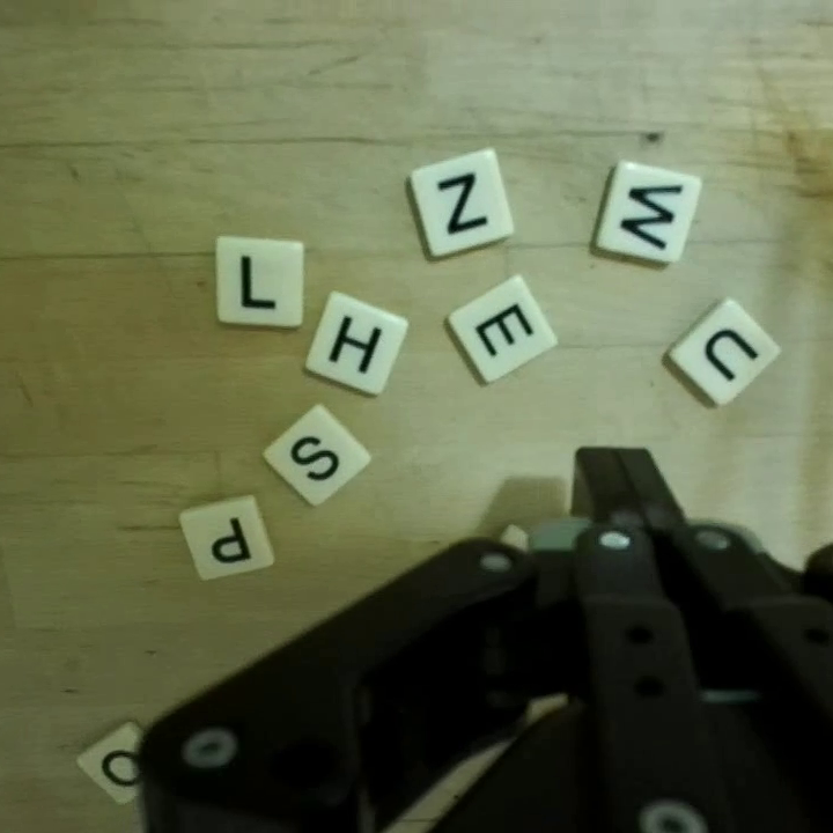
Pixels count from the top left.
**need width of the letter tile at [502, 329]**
20 millimeters

